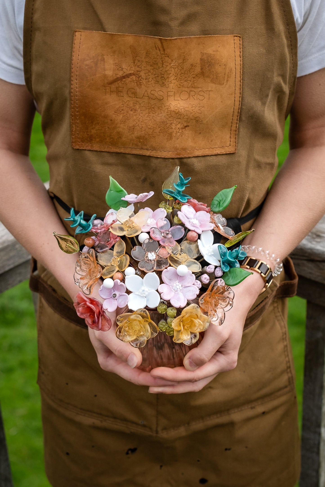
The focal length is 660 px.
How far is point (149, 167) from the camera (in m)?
0.84
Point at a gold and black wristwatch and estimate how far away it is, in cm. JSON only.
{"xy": [259, 269], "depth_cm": 86.3}
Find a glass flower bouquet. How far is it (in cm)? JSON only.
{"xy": [157, 268], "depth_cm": 72.6}
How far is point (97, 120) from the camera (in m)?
0.83
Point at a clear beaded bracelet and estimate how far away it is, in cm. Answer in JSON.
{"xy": [266, 255], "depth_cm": 87.6}
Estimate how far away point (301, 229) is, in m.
0.91
